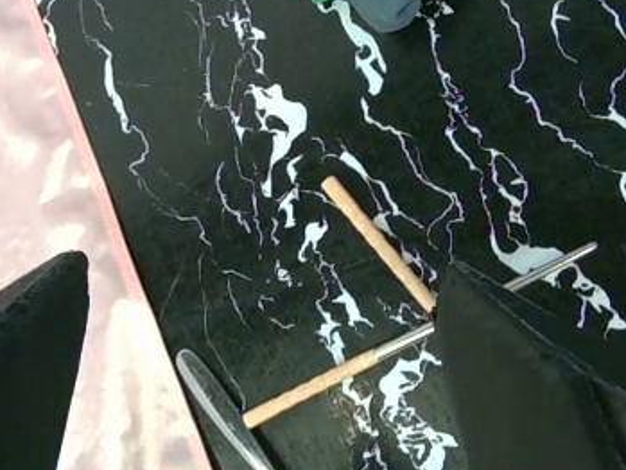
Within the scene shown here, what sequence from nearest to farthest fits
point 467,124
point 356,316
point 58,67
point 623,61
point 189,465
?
point 623,61 → point 467,124 → point 356,316 → point 189,465 → point 58,67

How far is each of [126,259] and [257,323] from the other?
88mm

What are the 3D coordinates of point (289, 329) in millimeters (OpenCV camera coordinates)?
(-12, 46, 348)

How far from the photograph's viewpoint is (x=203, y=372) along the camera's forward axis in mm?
369

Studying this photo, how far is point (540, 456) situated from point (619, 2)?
0.799ft

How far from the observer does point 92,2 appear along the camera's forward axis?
40.3 centimetres

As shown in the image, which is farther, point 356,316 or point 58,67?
point 58,67

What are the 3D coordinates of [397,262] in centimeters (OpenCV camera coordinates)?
(3.7, 1.2, 32.2)

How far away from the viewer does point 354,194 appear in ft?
1.09

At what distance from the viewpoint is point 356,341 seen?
0.33m

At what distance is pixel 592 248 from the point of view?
281 millimetres

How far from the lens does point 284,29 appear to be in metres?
0.35

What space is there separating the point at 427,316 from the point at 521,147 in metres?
0.08

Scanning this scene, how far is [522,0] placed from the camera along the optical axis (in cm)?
30.1

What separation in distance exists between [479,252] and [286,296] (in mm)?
96

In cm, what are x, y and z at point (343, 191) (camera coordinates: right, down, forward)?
(1.4, -2.1, 33.3)

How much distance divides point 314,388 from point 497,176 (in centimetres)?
12.8

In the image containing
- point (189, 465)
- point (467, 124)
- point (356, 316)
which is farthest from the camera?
point (189, 465)

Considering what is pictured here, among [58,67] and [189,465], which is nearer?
[189,465]

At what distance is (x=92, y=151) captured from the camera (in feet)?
1.32

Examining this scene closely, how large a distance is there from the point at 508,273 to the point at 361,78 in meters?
0.11

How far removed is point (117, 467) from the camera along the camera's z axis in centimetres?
39.4

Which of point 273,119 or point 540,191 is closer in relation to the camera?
point 540,191
